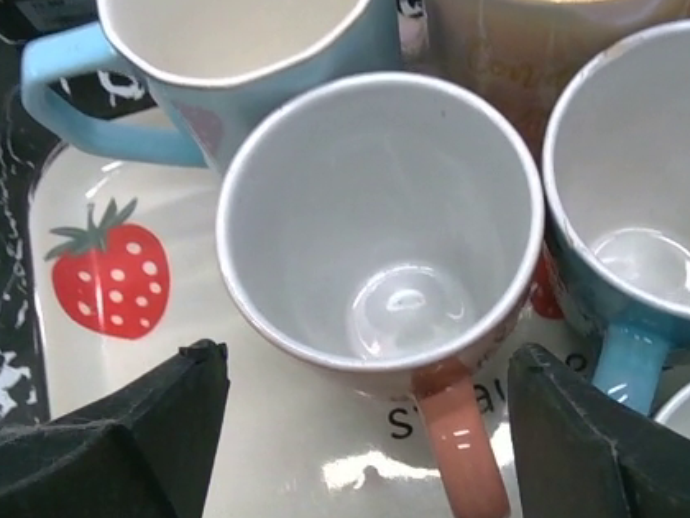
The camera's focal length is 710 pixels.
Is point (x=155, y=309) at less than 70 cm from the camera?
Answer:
yes
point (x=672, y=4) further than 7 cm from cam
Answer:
yes
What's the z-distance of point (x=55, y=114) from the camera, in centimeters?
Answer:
22.8
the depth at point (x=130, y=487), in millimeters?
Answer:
99
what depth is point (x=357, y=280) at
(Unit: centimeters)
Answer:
27.2
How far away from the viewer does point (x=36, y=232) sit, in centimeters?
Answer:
29.8
